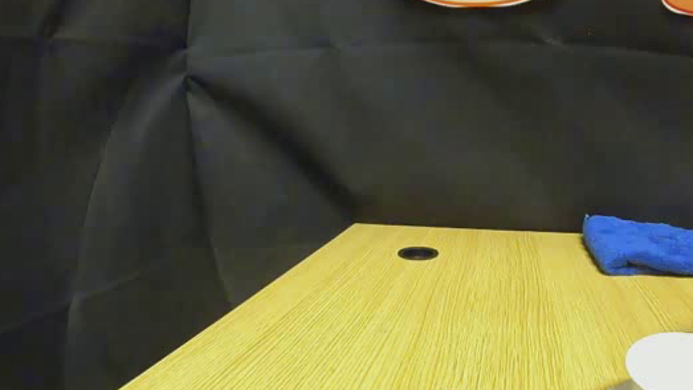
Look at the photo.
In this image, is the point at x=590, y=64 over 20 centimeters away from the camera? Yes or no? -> yes
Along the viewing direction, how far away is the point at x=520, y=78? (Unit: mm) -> 555 millimeters
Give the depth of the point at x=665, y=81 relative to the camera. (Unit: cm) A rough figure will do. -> 47 centimeters
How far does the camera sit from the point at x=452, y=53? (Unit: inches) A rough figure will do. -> 23 inches
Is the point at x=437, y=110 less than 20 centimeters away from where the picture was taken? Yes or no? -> no
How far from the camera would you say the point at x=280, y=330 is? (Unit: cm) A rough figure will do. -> 37 centimeters
